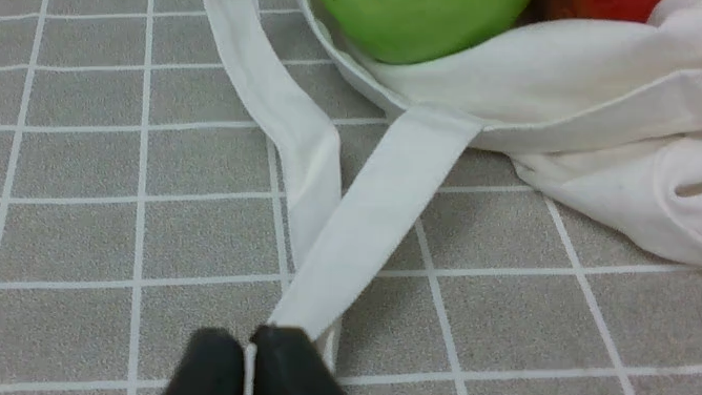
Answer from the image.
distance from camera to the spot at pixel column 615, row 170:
12.6 inches
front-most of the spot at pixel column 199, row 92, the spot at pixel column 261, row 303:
The spot at pixel column 261, row 303
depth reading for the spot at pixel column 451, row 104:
13.0 inches
